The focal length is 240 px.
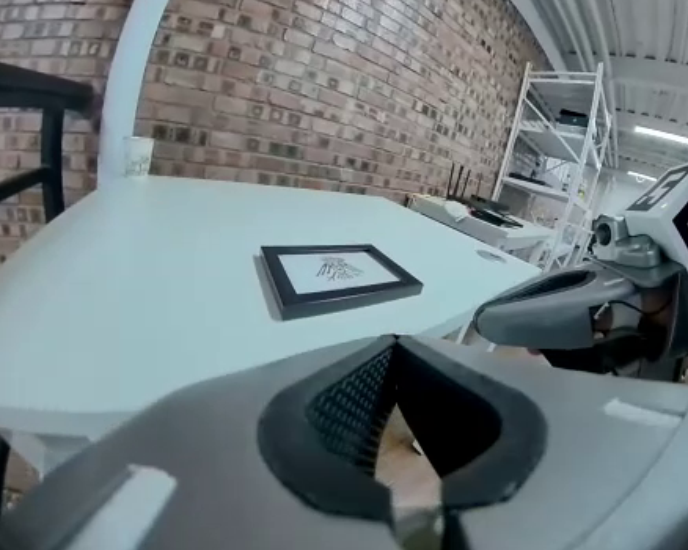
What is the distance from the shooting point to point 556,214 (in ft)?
6.496

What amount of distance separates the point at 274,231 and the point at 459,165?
1.394 meters

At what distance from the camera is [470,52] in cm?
87.2

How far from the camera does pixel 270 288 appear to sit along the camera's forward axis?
8.72 inches

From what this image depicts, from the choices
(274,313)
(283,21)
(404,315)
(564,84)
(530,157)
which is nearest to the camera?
(274,313)

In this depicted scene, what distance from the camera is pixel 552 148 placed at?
140.1 cm

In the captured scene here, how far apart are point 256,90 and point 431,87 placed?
2.817 ft

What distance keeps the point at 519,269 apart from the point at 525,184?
1529 millimetres

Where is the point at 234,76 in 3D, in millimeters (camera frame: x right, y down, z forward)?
(-402, -623, 610)

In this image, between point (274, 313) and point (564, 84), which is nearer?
point (274, 313)

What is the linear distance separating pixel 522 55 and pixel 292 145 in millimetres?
2009

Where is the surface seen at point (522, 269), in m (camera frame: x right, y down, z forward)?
(0.340, 0.003, 0.383)

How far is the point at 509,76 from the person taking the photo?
3.542 ft

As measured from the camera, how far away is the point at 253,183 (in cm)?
83.8

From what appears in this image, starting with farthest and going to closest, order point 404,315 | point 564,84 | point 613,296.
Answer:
point 564,84, point 404,315, point 613,296

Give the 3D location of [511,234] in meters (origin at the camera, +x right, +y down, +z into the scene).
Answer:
(0.634, -0.132, 0.757)

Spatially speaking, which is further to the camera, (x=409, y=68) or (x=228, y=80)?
(x=409, y=68)

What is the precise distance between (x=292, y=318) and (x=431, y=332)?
0.398 ft

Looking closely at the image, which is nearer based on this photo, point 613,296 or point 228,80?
point 613,296

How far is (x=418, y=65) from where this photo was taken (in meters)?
0.820

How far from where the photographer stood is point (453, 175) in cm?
126.9

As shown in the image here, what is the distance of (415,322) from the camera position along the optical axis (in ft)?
0.694

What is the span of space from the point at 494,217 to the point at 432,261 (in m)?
0.714
